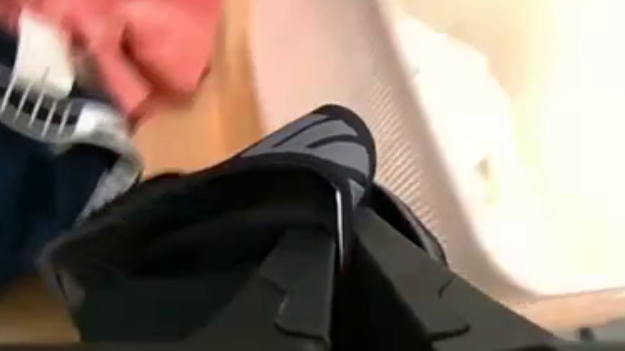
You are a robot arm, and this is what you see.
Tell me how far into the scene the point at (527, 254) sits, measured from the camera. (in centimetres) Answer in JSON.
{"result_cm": 49}
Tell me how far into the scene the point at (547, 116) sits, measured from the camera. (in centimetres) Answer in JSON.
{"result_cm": 52}
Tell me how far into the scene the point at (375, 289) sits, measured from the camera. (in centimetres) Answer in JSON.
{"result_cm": 8}
